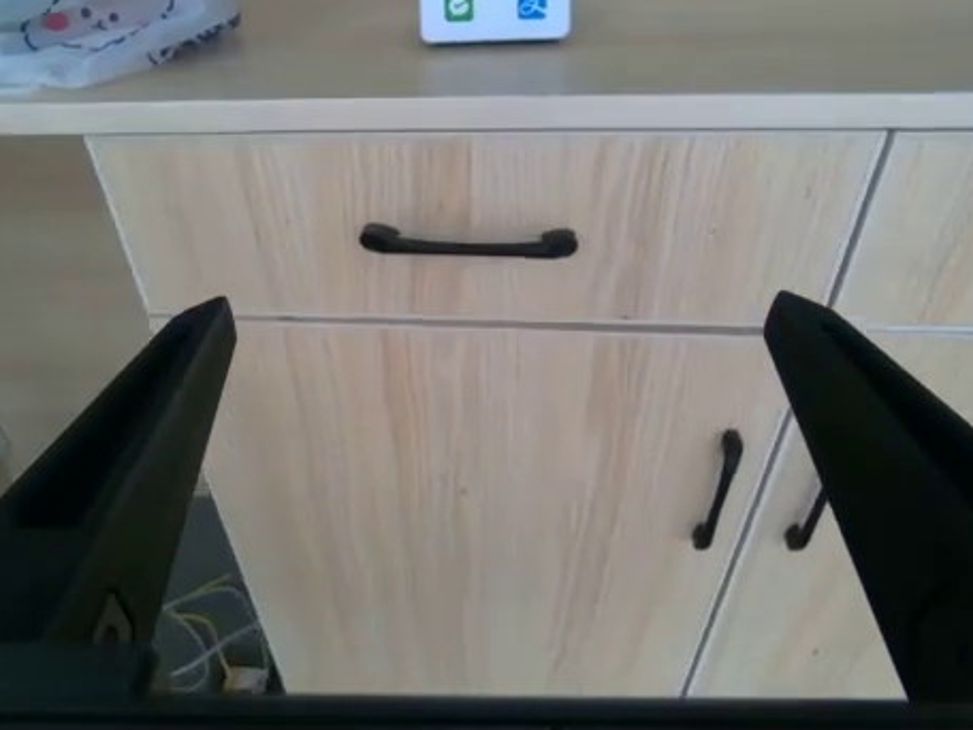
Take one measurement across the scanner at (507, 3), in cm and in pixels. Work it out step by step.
Actual span: about 8.9 cm
Edges: (419, 3), (572, 3)
Span in the image = 572 - 419 = 153 px
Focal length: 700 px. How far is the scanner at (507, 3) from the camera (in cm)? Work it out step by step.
Depth = focal length * actual span / span in the image = 700 * 8.9 / 153 = 40.7 cm
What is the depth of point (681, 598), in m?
0.594
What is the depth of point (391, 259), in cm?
40.9
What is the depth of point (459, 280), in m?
0.415
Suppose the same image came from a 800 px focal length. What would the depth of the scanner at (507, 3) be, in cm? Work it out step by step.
Depth = focal length * actual span / span in the image = 800 * 8.9 / 153 = 46.5 cm
